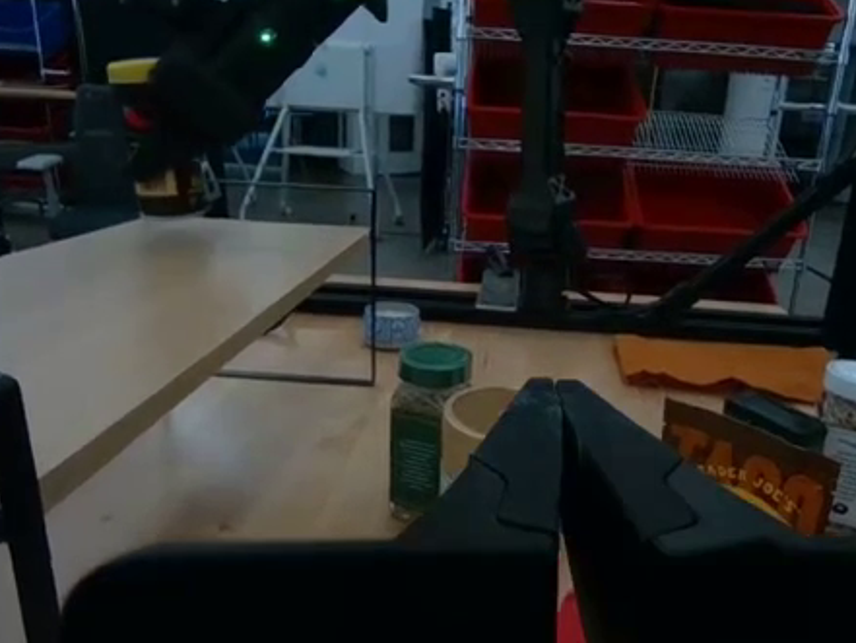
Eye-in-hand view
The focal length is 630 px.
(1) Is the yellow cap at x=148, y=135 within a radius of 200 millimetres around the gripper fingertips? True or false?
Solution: false
